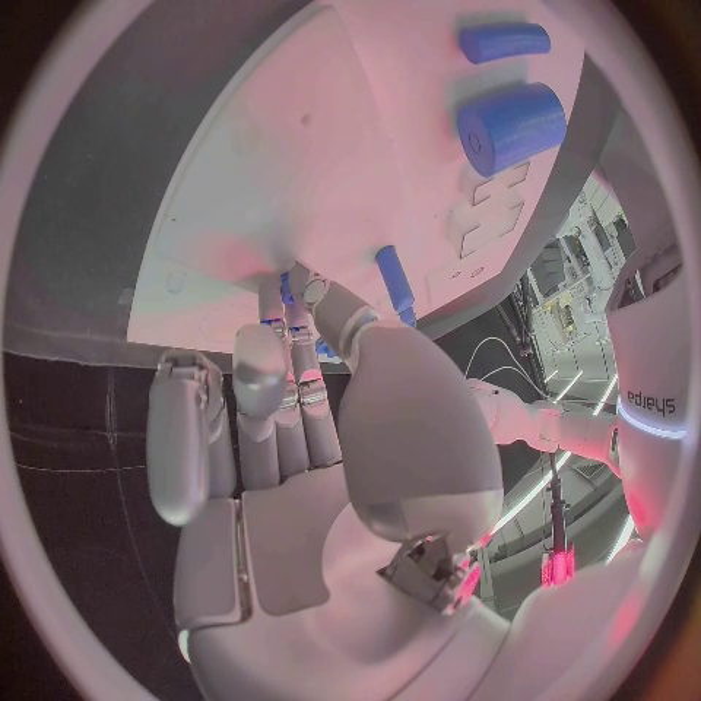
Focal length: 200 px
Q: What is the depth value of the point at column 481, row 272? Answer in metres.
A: 0.263 m
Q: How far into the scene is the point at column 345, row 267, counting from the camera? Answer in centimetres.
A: 16.0 cm
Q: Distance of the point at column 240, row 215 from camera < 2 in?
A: no
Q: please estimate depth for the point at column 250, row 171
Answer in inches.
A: 2.7 in
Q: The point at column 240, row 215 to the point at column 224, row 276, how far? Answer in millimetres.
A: 44 mm
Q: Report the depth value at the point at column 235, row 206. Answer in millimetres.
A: 80 mm
